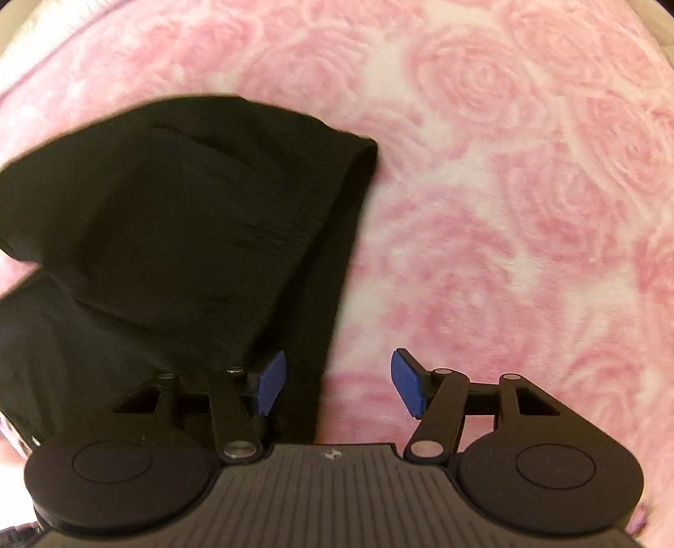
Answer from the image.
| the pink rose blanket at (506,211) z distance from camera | 16.7 cm |
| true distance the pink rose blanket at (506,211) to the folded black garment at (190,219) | 19.6 cm |
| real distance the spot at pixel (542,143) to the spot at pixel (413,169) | 9.8 cm |
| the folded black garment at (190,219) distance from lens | 18.4 cm |
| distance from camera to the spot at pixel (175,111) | 21.3 cm |
